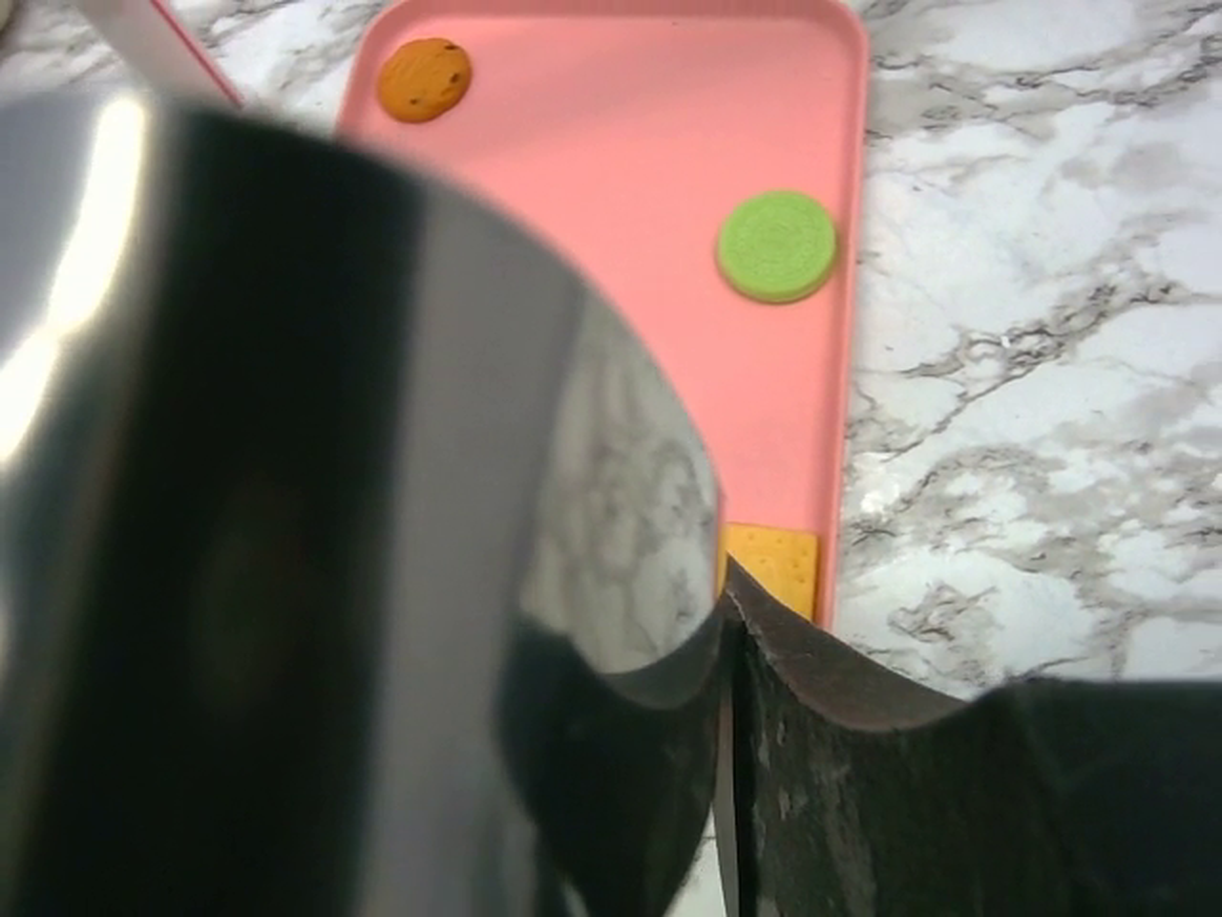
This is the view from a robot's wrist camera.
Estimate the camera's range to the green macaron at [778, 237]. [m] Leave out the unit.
0.283
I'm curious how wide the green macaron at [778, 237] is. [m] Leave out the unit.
0.044
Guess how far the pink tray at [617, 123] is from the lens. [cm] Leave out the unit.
31.5
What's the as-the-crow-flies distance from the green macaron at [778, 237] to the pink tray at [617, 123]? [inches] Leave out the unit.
3.6
